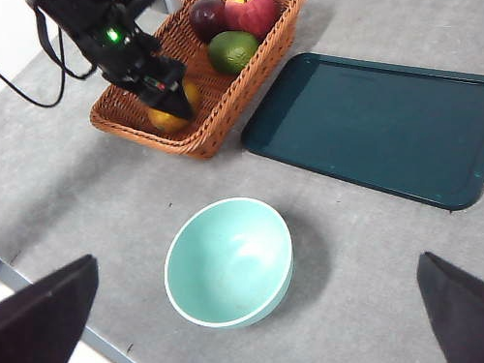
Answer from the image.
| required lateral move for the mint-green bowl at pixel [228, 263] | left |
| forward gap from fingertips along the tool axis to the mint-green bowl at pixel [228, 263] | 10.3 in |
| the dark green tray at pixel [380, 128] left or right of hand | right |
| jaw tips to the dark green tray at pixel [380, 128] forward along the tool axis | 13.7 in |
